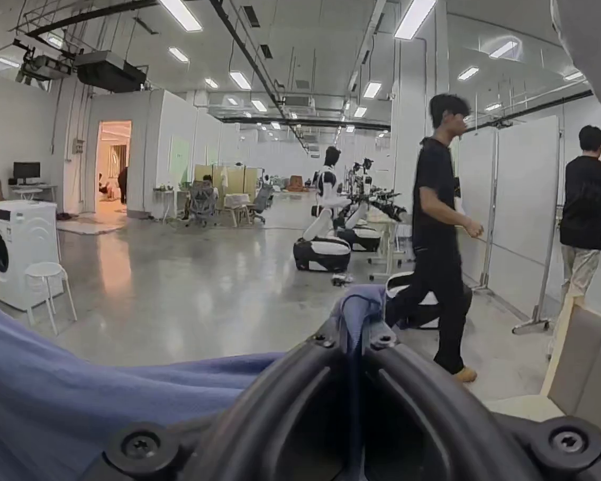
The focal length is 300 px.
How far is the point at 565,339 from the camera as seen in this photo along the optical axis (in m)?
0.68

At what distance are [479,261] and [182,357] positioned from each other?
312.2cm

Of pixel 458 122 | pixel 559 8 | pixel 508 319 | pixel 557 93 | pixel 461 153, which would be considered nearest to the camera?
pixel 559 8

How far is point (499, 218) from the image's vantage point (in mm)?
2627

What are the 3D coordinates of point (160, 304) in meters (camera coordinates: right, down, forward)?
(-1.327, 0.627, 2.668)

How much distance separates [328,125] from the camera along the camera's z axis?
294.94 inches

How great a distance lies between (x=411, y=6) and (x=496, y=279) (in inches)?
136.68

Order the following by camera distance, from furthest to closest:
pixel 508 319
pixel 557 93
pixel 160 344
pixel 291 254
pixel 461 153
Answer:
1. pixel 557 93
2. pixel 291 254
3. pixel 461 153
4. pixel 508 319
5. pixel 160 344

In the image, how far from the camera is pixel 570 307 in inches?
26.72

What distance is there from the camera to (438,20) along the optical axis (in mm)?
4791

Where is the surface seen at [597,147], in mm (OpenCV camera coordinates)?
(2117, -592, 1352)

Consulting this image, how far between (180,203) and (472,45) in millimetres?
8316

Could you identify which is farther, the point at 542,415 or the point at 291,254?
the point at 291,254

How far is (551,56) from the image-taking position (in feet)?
16.04

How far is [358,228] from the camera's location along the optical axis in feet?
16.68

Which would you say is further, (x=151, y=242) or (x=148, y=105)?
(x=148, y=105)

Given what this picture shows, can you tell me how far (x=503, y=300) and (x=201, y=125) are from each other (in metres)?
8.08

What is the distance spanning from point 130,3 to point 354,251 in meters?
5.48

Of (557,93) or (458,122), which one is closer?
(458,122)

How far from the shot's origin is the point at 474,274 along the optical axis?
3178 millimetres

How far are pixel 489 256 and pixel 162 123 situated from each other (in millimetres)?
7269

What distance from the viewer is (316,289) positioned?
3332mm

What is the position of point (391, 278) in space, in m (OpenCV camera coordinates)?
(0.811, 0.353, 2.629)
